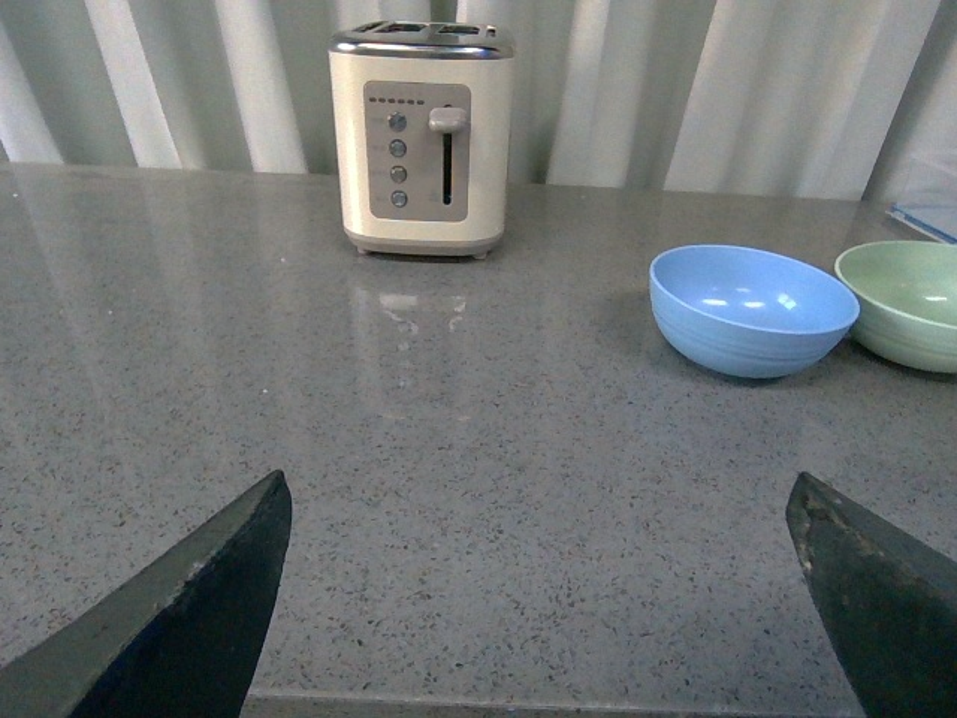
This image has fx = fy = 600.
required lateral move for the blue bowl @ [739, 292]: right
TCP to the blue bowl along tool axis (centimeters): 34.6
